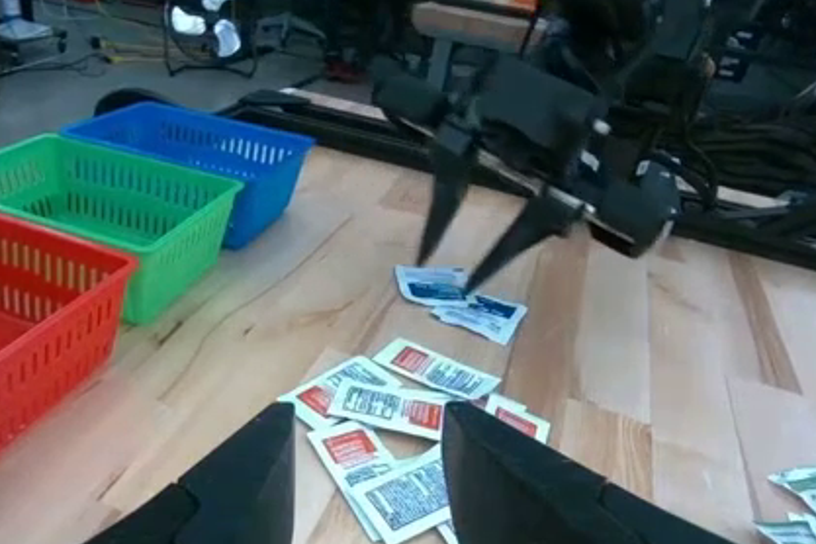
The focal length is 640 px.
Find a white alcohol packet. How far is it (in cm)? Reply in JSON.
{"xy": [409, 359], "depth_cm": 35.5}
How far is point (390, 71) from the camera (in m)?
0.41
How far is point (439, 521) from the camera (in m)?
0.26
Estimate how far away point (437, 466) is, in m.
0.28
